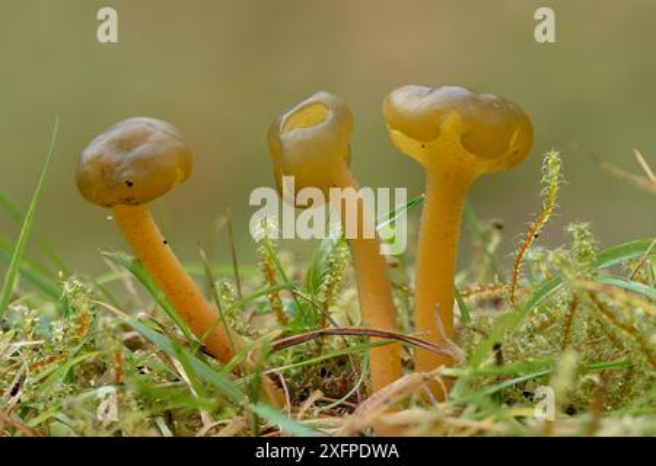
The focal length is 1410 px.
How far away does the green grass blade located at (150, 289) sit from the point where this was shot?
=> approx. 0.201 m
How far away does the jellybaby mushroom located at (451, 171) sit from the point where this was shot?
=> approx. 0.185 m
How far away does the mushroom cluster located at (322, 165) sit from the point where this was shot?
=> approx. 0.182 m
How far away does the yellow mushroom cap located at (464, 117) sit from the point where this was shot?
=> approx. 0.176 m
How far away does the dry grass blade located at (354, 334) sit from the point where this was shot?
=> approx. 0.189 m
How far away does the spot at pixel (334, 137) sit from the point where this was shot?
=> approx. 0.183 m
